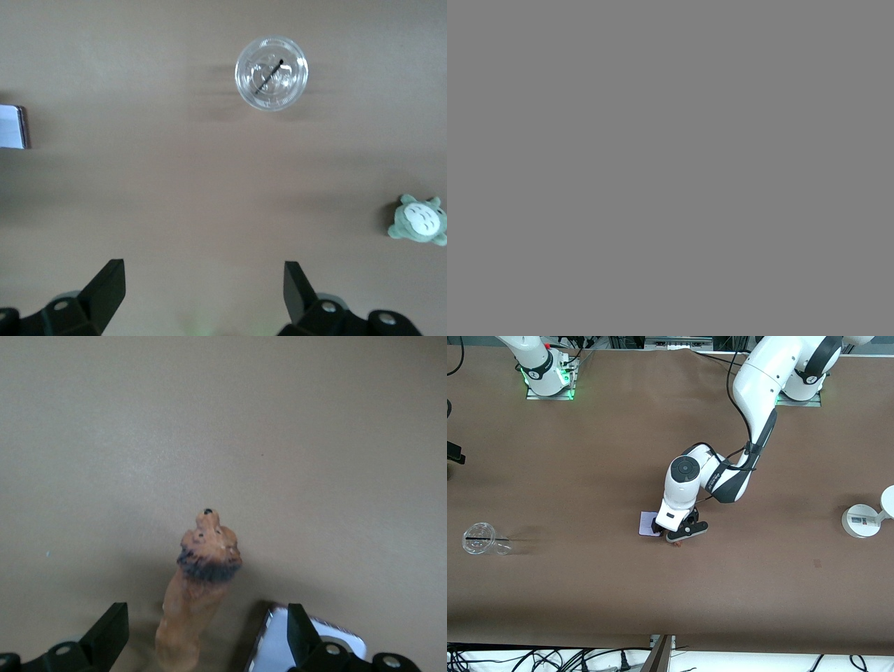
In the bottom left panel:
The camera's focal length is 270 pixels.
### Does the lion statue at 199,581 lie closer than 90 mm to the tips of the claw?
yes

